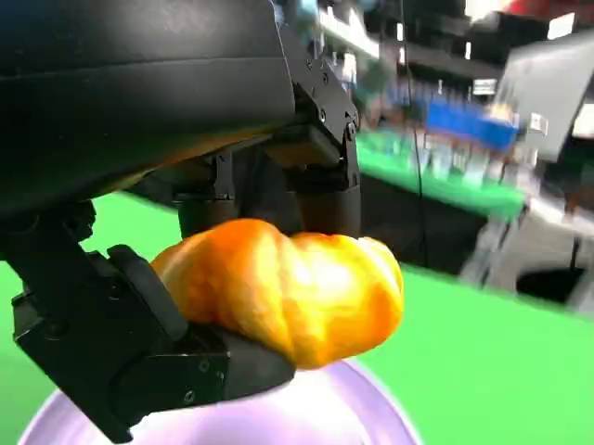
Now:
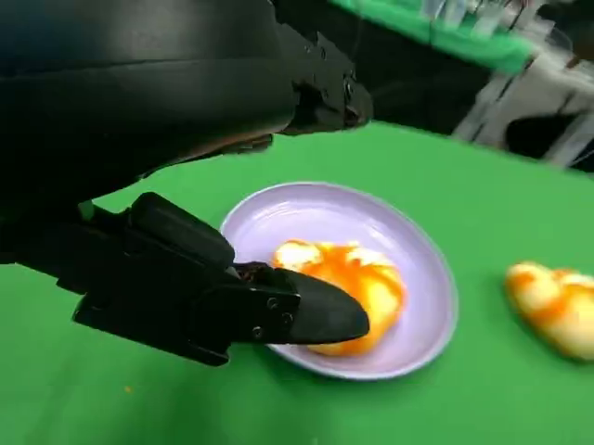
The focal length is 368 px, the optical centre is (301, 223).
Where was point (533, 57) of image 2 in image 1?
[527, 204]
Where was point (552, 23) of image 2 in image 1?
[539, 176]
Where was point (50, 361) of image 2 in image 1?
out of view
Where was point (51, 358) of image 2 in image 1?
out of view
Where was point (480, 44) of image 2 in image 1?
[471, 194]
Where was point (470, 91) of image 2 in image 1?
[468, 237]
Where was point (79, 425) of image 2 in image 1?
out of view
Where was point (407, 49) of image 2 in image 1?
[398, 197]
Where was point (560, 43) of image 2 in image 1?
[551, 195]
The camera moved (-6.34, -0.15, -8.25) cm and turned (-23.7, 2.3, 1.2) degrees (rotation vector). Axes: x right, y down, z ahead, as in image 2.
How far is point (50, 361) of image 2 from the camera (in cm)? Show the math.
Same point in image 1: out of view, so can't triangulate
Depth by eye ~ 21.9 cm
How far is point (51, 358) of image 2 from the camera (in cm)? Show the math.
Same point in image 1: out of view, so can't triangulate
Depth by eye ~ 22.0 cm
